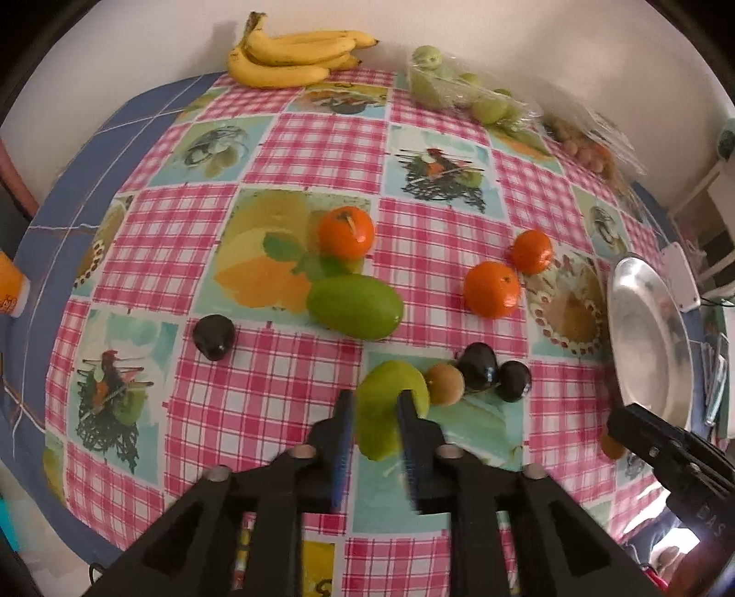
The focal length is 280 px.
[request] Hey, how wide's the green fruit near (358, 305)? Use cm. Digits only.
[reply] 3
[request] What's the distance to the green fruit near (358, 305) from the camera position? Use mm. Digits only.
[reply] 148
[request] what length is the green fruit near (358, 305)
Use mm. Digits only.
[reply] 54
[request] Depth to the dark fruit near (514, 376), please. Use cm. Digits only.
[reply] 16
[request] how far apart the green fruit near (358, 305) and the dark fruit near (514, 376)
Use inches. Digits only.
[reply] 4
